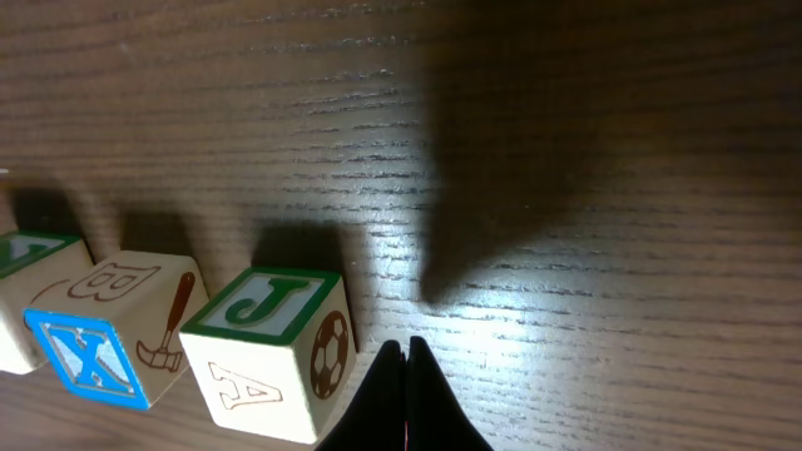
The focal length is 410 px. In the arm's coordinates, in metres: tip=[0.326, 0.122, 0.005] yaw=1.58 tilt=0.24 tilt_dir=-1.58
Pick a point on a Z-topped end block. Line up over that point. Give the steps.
Z-topped end block: pixel (43, 257)
Where the gripper would land: (412, 326)
Offset right in the image: about -0.108 m
Offset up in the image: about 0.013 m
Image right, in the arm's axes = (cos(yaw), sin(yaw)) = (cos(1.58), sin(1.58)) = (-0.009, 1.000)
Image up, in the arm's axes = (-sin(yaw), cos(yaw)) = (-1.000, -0.009)
Move = offset right * image right + offset up * image up = -0.108 * (-0.009, 1.000) + 0.013 * (-1.000, -0.009) = (-0.012, -0.108) m
Goal = tip + move = (0.326, 0.122) + (-0.012, -0.108) = (0.314, 0.014) m
Length of the move = sqrt((-0.012)^2 + (-0.108)^2) = 0.109 m
Lined up to begin with (within 0.02 m)? 0.109 >= 0.02, so no
